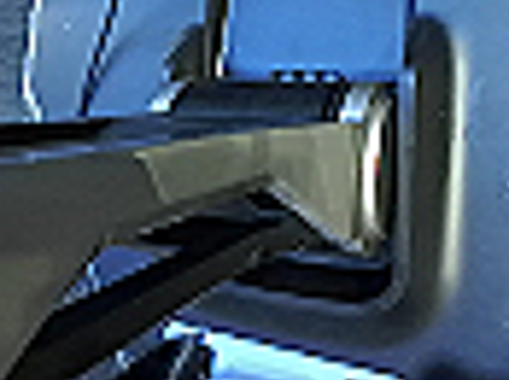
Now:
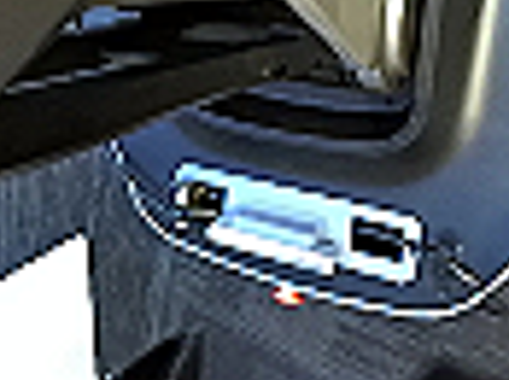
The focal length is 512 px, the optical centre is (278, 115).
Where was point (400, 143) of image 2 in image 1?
[383, 306]
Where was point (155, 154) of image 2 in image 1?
hidden
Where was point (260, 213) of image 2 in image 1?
[251, 376]
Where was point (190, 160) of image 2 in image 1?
[177, 319]
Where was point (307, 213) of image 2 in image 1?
[299, 377]
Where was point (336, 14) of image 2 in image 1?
[315, 199]
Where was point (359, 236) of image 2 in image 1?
out of view
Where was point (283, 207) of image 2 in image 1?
[271, 370]
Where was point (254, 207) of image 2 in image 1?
[246, 370]
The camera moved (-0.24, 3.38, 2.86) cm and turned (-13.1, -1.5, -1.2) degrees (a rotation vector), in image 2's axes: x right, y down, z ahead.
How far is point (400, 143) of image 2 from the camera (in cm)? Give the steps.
Same point in image 1: (383, 306)
Lens distortion: small
Without the rotation = (383, 306) rotated by (13.1, 1.5, 1.2) degrees = (388, 184)
Disparity in y = 184 - 143 = 41 px
Pixels from centre = 184 - 115 = 69 px
Depth = (focal length × move down - pixels from centre × move ahead) / disparity = (512 × 3.38 - 69 × 2.86) / 41 = (1730.56 - 197.34) / 41 = 1533.22 / 41 = 37.4 cm
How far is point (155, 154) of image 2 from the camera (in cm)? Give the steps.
Same point in image 1: hidden, so can't triangulate
Depth by eye ≈ 50.7 cm
